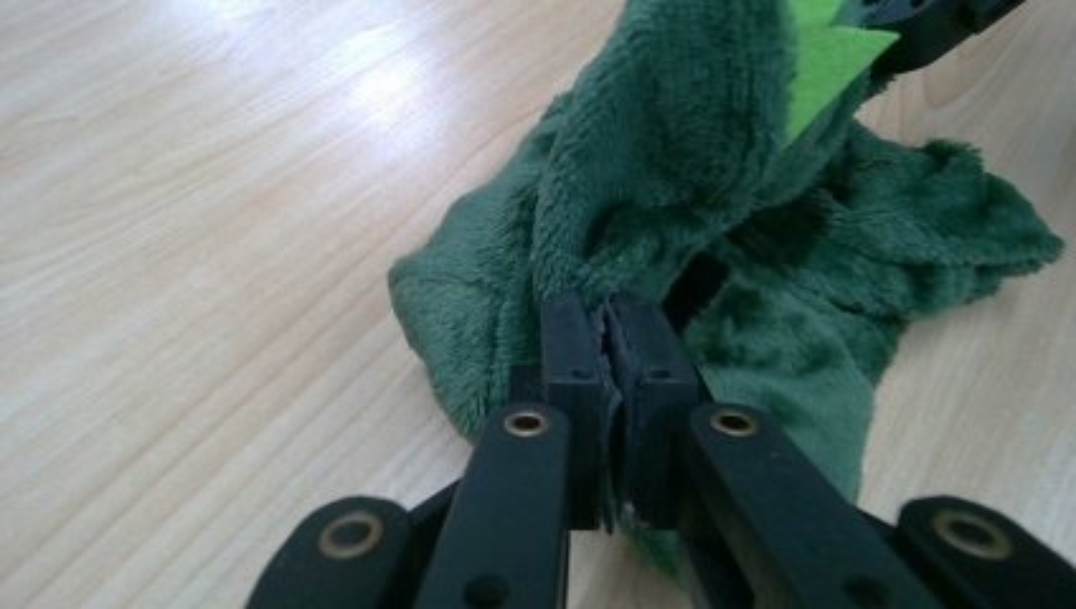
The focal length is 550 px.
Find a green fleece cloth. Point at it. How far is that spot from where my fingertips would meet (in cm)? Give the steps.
Where the fingertips would meet: pixel (585, 341), depth ≈ 11.4 cm
Green fleece cloth: pixel (864, 229), depth ≈ 15.1 cm
Forward = object depth - fingertip depth = 15.1 - 11.4 = 3.7 cm
Right of the fingertips ≈ 8.0 cm
Down from the fingertips ≈ -2.8 cm
Total distance = sqrt(forward^2 + right^2 + down^2) = sqrt(3.7^2 + 8.0^2 + (-2.8)^2) = 9.2 cm
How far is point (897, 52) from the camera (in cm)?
14.0
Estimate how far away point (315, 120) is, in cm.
22.4
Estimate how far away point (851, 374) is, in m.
0.121
